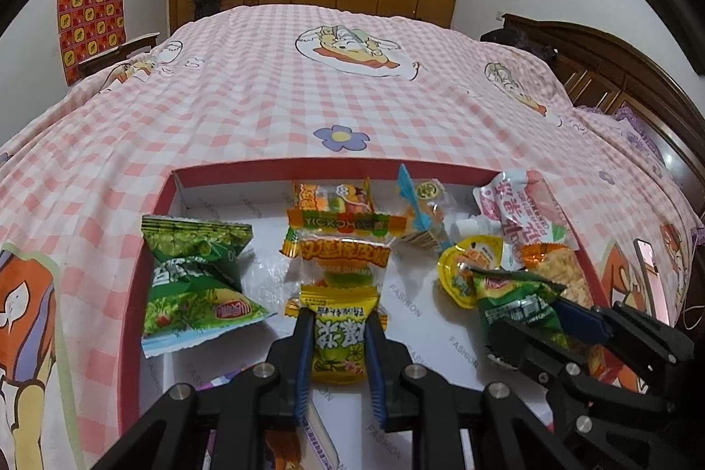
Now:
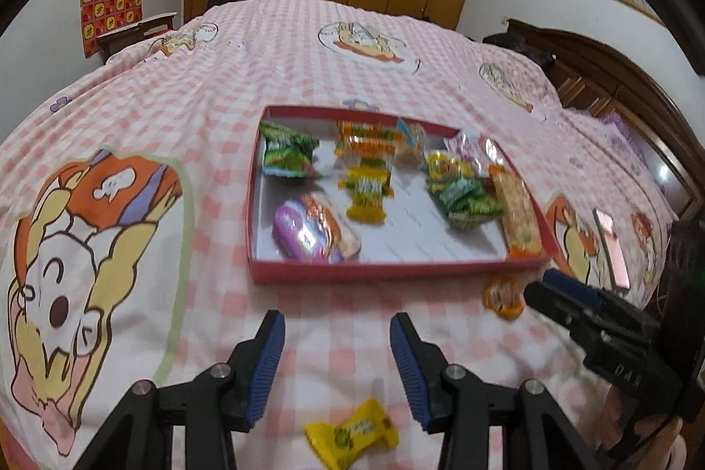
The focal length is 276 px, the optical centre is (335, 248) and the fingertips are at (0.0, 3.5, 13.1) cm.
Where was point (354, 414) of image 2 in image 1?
out of view
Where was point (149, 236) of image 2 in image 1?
[42, 408]
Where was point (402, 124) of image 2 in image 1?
[406, 180]
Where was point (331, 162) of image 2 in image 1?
[277, 268]
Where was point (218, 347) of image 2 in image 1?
out of view
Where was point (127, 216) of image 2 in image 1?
[20, 368]
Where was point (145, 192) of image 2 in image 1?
[35, 330]
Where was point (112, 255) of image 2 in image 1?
[20, 419]
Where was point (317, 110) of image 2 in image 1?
[263, 164]
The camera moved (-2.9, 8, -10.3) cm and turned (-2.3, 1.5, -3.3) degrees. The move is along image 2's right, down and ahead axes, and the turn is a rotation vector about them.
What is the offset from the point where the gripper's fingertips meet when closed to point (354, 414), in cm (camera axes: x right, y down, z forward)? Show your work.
In image 1: out of view, so can't triangulate
Depth by eye ≈ 12.9 cm
Right of the camera ≈ 1.0 cm
Down from the camera ≈ 9.0 cm
Offset = (right, down, depth) − fingertips = (1.0, 9.0, 12.9) − (0.0, 3.5, 13.1) = (1.0, 5.5, -0.2) cm
Would closing now pinch that exact spot? no
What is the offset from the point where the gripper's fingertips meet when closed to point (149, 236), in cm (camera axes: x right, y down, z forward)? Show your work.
In image 1: (42, 408)
Lens distortion: too large to triangulate
Depth by eye ≈ 16.1 cm
Right of the camera ≈ -13.0 cm
Down from the camera ≈ -0.8 cm
Offset = (right, down, depth) − fingertips = (-13.0, -0.8, 16.1) − (0.0, 3.5, 13.1) = (-13.0, -4.3, 3.0) cm
Would closing now pinch that exact spot? no
